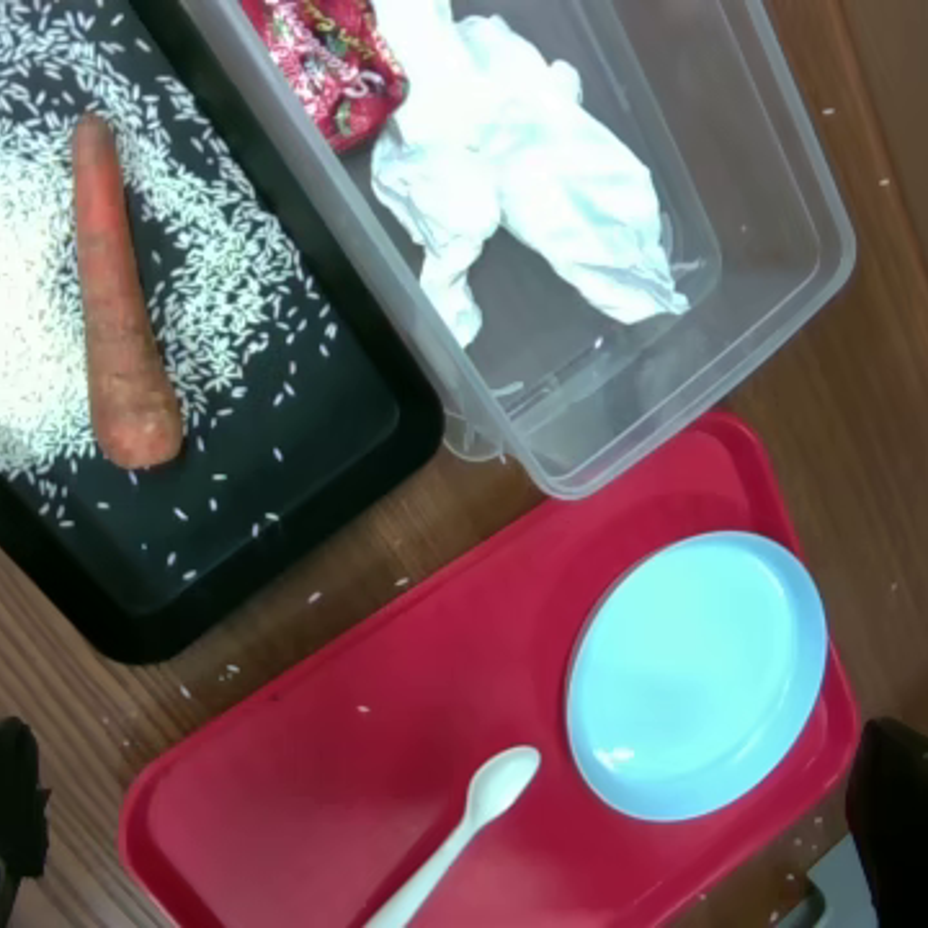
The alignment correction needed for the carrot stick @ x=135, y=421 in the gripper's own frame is 13.0 cm left and 6.2 cm down.
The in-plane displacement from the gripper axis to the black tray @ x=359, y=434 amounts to 4.6 cm left and 9.6 cm down.
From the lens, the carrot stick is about 34.3 cm away.
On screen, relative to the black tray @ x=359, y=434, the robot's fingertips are lower.
